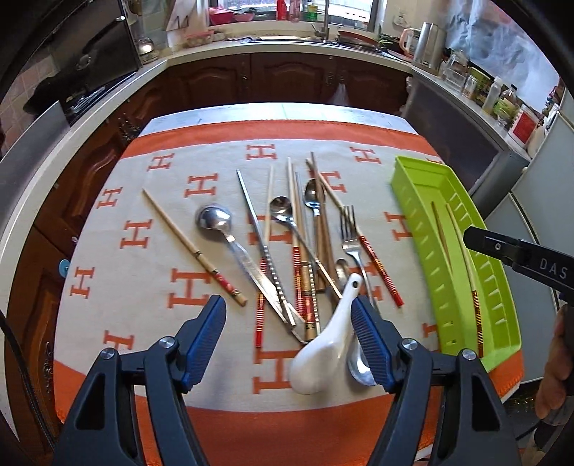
the orange-and-cream patterned cloth located at [150, 229] distance to camera	24.3 centimetres
nearer the camera, the point at [254, 202] or the white ceramic soup spoon located at [324, 347]	The white ceramic soup spoon located at [324, 347]
estimated depth of the point at [219, 385]	16.0 centimetres
viewer distance to the point at [340, 354]	16.4 centimetres
greater camera distance (the point at [138, 336], the point at [182, 356])	The point at [138, 336]
the point at [210, 243] camera distance	23.7 centimetres
